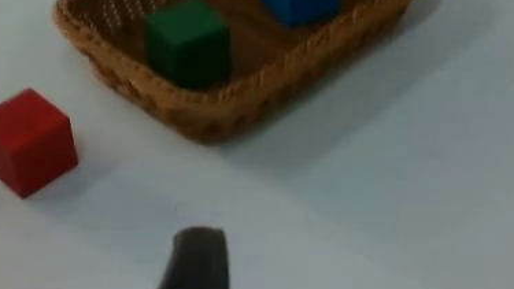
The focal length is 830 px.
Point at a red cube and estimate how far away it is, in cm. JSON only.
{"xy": [23, 140], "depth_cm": 56.0}
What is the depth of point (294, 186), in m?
0.57
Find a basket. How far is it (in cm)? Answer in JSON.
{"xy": [106, 19], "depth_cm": 68.8}
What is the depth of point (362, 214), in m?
0.55
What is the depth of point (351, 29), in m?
0.61
